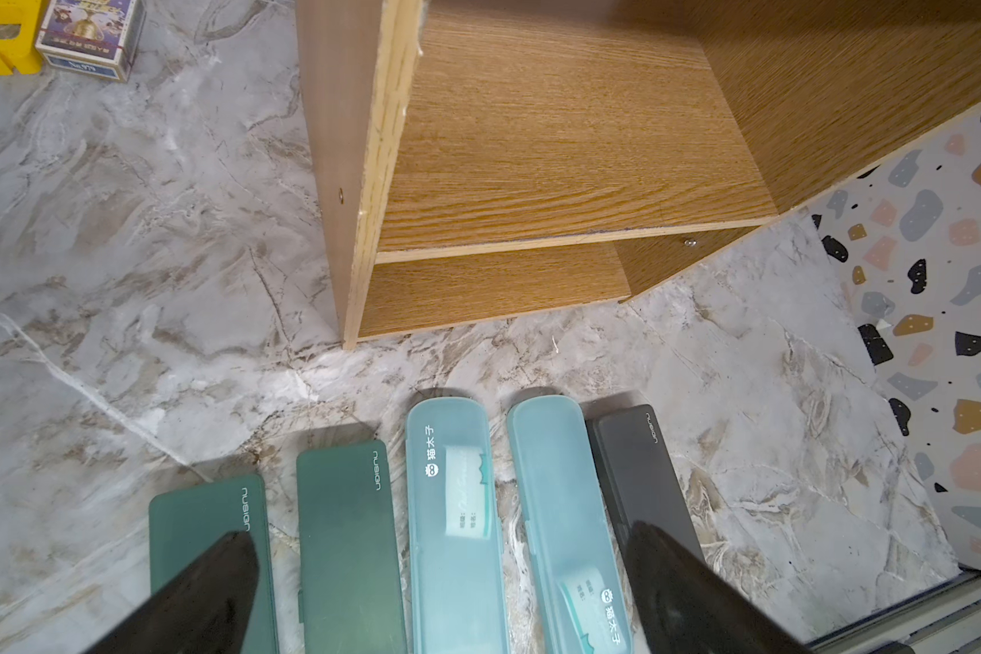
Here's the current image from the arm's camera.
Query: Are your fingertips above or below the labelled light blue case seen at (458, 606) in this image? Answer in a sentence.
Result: The fingertips appear above the labelled light blue case seen at (458, 606) in the image.
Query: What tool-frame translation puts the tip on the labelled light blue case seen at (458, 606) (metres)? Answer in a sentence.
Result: Measured from the fingertips in the gripper frame, the labelled light blue case seen at (458, 606) lies 0.012 meters right, 0.223 meters down and 0.112 meters forward.
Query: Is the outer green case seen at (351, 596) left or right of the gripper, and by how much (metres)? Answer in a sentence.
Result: The left/right displacement of the outer green case seen at (351, 596) relative to the tool tip is 0.064 meters left.
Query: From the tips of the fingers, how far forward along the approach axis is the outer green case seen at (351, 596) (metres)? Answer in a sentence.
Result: Counting only the direction the gripper points, the outer green case seen at (351, 596) is ahead of the jaw tips by 0.101 meters.
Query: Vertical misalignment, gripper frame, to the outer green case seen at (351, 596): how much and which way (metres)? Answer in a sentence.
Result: To bring the jaws onto the outer green case seen at (351, 596) vertically in the wrist view, the gripper should travel 0.192 meters down.
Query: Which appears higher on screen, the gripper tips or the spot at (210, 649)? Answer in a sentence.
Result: In the image, the gripper tips appear higher than the spot at (210, 649).
